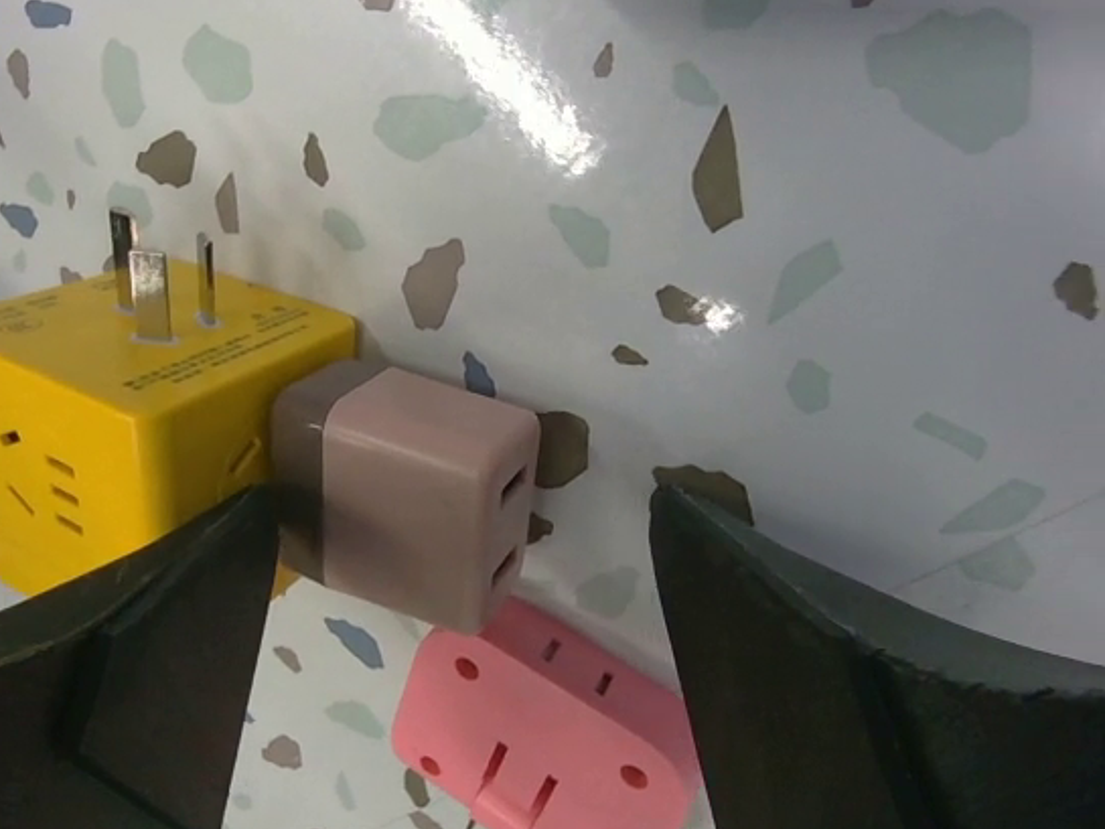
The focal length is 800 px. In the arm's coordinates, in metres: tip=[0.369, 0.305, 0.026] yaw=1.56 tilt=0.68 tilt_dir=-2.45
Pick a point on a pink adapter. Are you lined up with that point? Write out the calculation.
Pink adapter: pixel (566, 752)
Where the gripper would land if lowered straight down: (464, 505)
Offset right in the image ≈ 0.021 m
Offset up in the image ≈ -0.056 m
Image right, in the arm's axes = (cos(yaw), sin(yaw)) = (cos(1.56), sin(1.56)) = (0.011, 1.000)
Image up, in the arm's axes = (-sin(yaw), cos(yaw)) = (-1.000, 0.011)
Move = offset right · image right + offset up · image up = 0.021 · (0.011, 1.000) + (-0.056) · (-1.000, 0.011) = (0.056, 0.020) m
Goal = tip + move = (0.369, 0.305) + (0.056, 0.020) = (0.425, 0.325) m
Distance to move = √(0.056² + 0.020²) = 0.059 m
Lined up (within 0.02 m)? 0.059 ≥ 0.02, so no
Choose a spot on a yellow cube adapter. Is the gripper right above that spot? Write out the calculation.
Yellow cube adapter: pixel (112, 402)
Where the gripper would land if lowered straight down: (464, 505)
Offset right in the image ≈ -0.045 m
Offset up in the image ≈ 0.025 m
Image right, in the arm's axes = (cos(yaw), sin(yaw)) = (cos(1.56), sin(1.56)) = (0.011, 1.000)
Image up, in the arm's axes = (-sin(yaw), cos(yaw)) = (-1.000, 0.011)
Move = offset right · image right + offset up · image up = -0.045 · (0.011, 1.000) + 0.025 · (-1.000, 0.011) = (-0.025, -0.045) m
Goal = tip + move = (0.369, 0.305) + (-0.025, -0.045) = (0.344, 0.260) m
Distance to move = √((-0.025)² + (-0.045)²) = 0.051 m
Lined up (within 0.02 m)? 0.051 ≥ 0.02, so no
